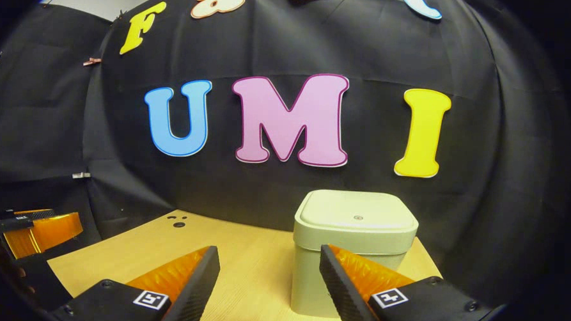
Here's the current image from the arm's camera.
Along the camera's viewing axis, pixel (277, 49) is 54.5 cm out.
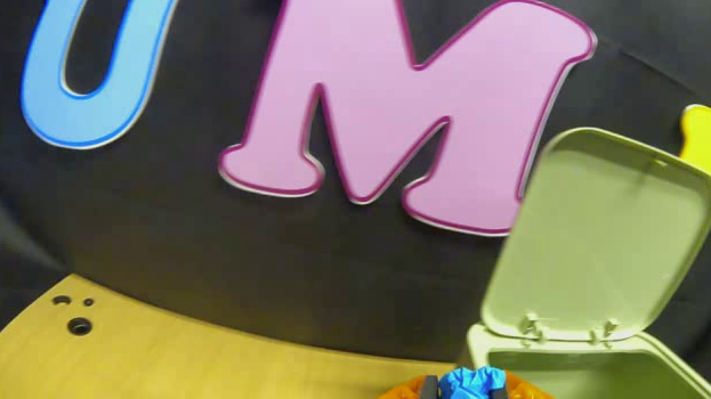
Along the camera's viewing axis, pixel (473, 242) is 42.2 cm out.
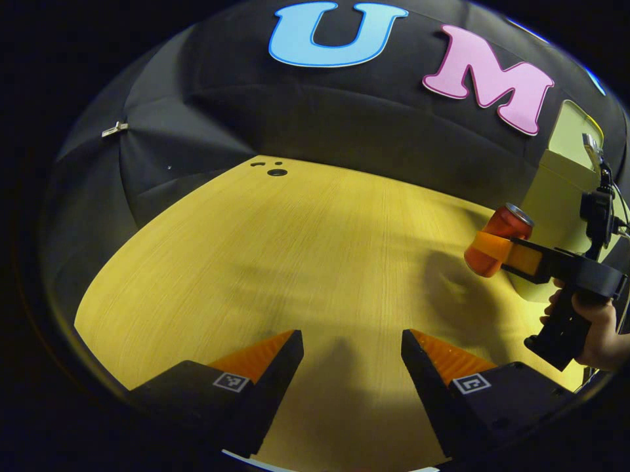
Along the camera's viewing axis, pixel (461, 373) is 6.3 cm out.
